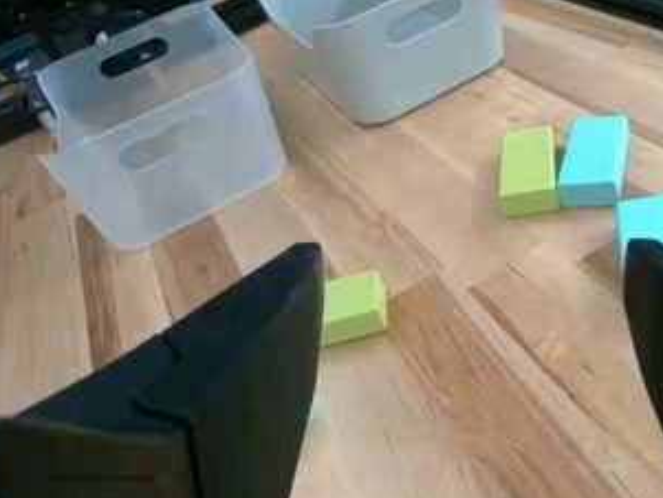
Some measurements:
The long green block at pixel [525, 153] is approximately 0.029 m in width.
